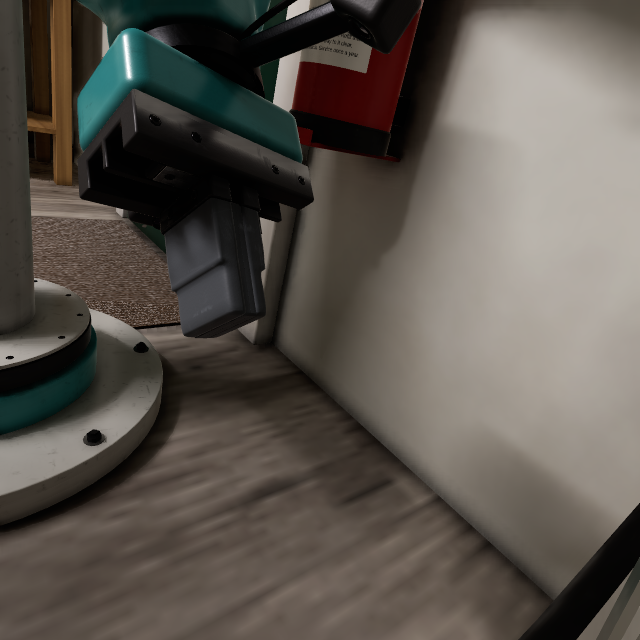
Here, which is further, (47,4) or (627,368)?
(47,4)

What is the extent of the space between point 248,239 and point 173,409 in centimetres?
62.8

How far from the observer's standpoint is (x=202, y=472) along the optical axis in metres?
0.65

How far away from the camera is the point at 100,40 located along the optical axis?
1.84 m

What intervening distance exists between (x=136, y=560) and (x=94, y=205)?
5.167 feet

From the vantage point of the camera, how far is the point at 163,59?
7.14 inches

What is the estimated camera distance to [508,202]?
22.71 inches

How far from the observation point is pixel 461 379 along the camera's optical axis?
0.66m

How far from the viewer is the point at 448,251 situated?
0.65 meters

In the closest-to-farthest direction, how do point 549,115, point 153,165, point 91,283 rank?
1. point 153,165
2. point 549,115
3. point 91,283

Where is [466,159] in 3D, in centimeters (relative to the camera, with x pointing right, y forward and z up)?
(19.9, 61.7, 21.8)

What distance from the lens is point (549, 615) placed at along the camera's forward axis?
12.8 centimetres

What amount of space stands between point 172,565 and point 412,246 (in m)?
0.53

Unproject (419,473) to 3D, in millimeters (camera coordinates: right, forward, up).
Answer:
(161, 735, -248)

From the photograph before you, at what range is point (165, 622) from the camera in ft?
1.50

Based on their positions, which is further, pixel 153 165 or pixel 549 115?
pixel 549 115

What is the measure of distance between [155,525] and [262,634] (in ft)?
0.60

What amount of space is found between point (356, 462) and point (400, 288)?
29.0 centimetres

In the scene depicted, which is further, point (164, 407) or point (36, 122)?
point (36, 122)

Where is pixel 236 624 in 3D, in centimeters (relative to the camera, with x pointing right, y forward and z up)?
(-8.6, 47.1, -31.5)

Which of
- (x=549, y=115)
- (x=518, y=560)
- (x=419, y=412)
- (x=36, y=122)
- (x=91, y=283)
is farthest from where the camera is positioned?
(x=36, y=122)

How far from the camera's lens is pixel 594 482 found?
528mm

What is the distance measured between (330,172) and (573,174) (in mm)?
430
